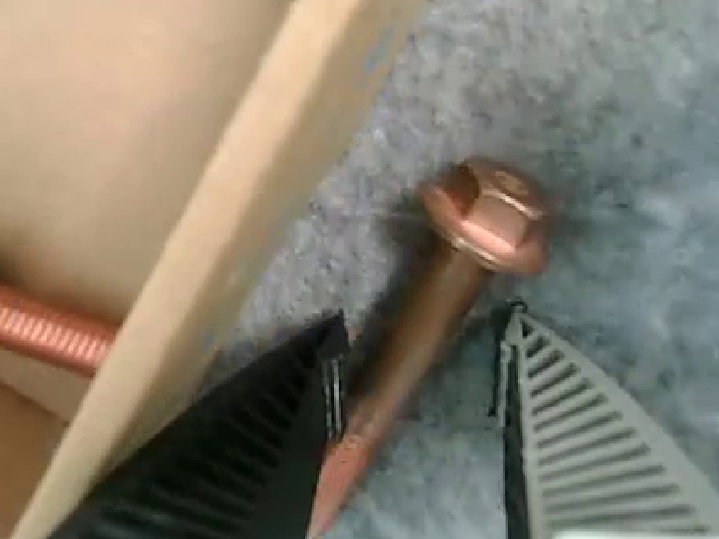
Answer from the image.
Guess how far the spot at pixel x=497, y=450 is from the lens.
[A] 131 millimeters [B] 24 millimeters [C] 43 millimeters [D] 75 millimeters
A
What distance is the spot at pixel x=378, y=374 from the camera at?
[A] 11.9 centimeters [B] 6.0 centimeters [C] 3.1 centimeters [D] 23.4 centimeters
A
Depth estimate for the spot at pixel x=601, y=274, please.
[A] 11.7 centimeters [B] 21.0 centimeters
A
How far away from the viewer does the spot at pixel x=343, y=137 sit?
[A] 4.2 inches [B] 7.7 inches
A
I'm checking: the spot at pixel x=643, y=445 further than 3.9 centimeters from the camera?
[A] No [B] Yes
B
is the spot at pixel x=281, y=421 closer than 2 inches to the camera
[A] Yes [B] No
B
